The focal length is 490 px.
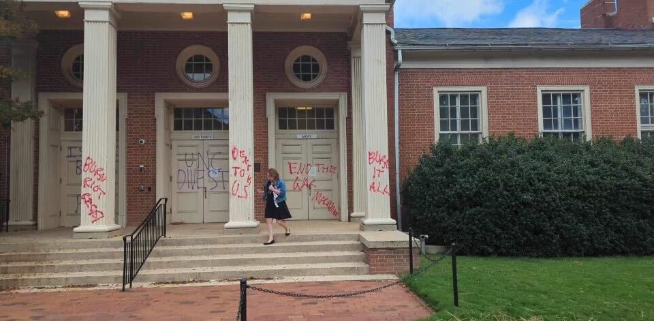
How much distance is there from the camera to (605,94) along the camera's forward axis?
1331 cm

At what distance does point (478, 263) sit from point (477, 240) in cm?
95

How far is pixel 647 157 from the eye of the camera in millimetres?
11055

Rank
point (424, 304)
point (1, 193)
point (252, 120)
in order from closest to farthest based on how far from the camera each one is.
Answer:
point (424, 304) → point (252, 120) → point (1, 193)

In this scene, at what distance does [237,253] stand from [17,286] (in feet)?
11.9

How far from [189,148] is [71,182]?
3.08 meters

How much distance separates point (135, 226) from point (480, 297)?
28.4 ft

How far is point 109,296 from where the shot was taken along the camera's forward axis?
7383 mm

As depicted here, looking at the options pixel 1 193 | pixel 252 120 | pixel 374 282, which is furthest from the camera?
pixel 1 193

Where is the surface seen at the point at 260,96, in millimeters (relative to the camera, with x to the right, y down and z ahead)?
(-1695, -1635, 12422)

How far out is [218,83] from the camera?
40.6ft

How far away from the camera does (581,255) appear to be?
1009 cm

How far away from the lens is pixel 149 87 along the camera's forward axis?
12180 mm

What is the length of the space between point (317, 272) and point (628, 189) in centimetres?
687

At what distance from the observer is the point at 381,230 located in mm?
9875

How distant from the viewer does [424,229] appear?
35.8ft

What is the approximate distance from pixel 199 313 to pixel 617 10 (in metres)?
19.5

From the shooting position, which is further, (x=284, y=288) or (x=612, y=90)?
(x=612, y=90)

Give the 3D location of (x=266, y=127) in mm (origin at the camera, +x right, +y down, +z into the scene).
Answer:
(-1544, -855, 12461)

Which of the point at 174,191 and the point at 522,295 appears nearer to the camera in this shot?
the point at 522,295

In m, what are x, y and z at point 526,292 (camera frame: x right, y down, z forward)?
(2.76, 1.83, 6.75)

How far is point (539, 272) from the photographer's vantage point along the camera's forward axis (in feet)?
27.2

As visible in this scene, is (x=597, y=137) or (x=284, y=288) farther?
(x=597, y=137)
